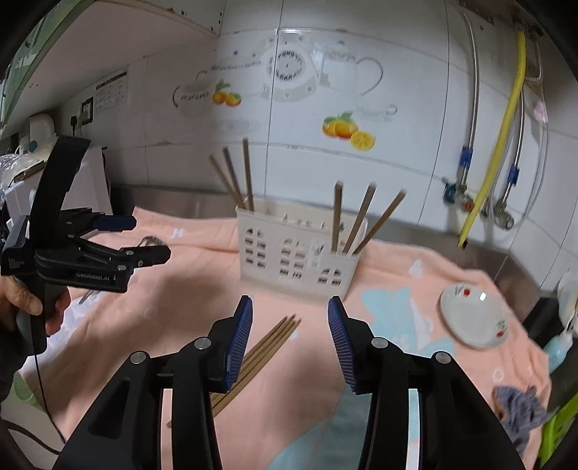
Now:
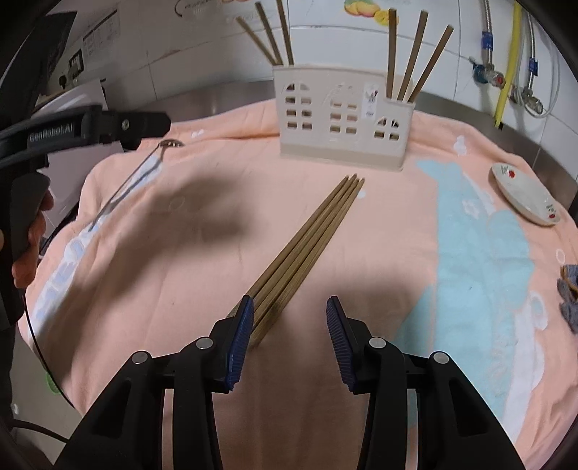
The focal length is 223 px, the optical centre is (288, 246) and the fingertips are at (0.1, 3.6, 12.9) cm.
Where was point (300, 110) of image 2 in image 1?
[256, 252]
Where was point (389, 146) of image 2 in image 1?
[331, 289]
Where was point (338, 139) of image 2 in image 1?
[286, 280]
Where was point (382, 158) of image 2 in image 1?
[324, 298]
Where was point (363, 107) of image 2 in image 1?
[309, 258]
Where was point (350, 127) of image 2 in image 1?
[297, 272]
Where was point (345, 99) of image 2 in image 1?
[294, 250]
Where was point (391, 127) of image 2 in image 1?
[334, 275]
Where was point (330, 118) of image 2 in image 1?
[280, 262]
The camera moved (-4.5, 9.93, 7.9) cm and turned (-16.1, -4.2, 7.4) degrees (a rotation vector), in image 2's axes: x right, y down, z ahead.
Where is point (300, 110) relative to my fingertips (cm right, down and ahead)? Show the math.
In image 1: (256, 252)
Lens distortion: too large to triangulate
Estimated depth ≈ 26.0 cm
Right of the camera ≈ 1.7 cm
Down from the camera ≈ -18.2 cm
From the fingertips = (right, down, depth) − fingertips = (1.7, -18.2, 26.0) − (0.1, 3.6, 12.9) = (1.6, -21.8, 13.1) cm
Would the fingertips close on that exact spot? no
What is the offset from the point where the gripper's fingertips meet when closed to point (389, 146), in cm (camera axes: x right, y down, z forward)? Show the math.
In image 1: (331, 289)
Lens distortion: too large to triangulate
Estimated depth ≈ 26.6 cm
Right of the camera ≈ 14.1 cm
Down from the camera ≈ -13.8 cm
From the fingertips = (right, down, depth) − fingertips = (14.1, -13.8, 26.6) − (0.1, 3.6, 12.9) = (14.0, -17.4, 13.7) cm
Would the fingertips close on that exact spot? no
